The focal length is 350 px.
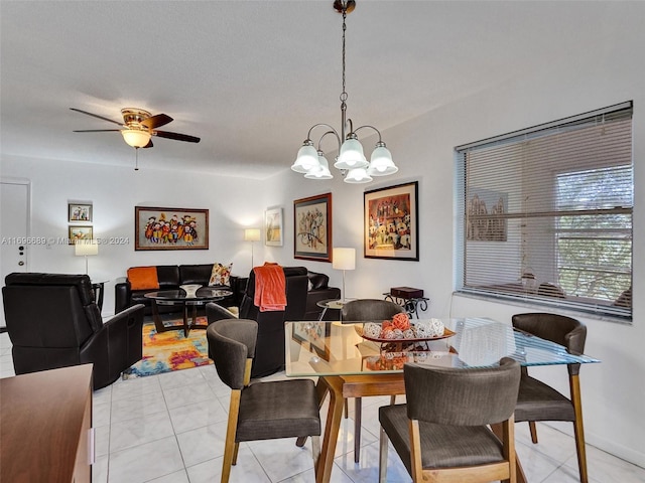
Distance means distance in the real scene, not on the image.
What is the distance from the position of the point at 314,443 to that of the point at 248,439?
13.8 inches

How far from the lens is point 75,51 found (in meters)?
2.31

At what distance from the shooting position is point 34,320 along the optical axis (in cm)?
262

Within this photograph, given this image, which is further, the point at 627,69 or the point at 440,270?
the point at 440,270

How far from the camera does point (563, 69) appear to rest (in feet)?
7.82

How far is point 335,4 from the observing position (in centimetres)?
184

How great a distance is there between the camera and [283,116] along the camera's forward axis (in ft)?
11.6

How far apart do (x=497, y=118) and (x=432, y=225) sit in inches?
42.6

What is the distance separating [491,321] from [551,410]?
2.62 ft

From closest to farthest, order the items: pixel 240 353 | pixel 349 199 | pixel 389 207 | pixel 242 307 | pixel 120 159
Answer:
pixel 240 353
pixel 242 307
pixel 389 207
pixel 349 199
pixel 120 159

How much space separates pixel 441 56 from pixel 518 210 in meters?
1.31

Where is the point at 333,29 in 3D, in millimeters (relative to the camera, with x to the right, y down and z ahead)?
(64, -1275, 2076)

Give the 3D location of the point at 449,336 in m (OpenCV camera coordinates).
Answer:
(0.78, 0.58, 2.11)

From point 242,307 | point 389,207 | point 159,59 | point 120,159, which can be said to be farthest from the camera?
point 120,159

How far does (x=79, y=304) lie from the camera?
2.62 m

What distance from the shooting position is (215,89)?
9.55ft

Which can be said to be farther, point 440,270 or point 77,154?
point 77,154

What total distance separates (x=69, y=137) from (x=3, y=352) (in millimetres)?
2617

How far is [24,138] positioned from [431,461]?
551 cm

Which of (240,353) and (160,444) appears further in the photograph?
(160,444)

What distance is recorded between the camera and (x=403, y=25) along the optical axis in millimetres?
2043

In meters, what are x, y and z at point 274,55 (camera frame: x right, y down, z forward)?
(-0.33, -1.28, 2.38)

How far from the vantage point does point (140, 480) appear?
1.86 m
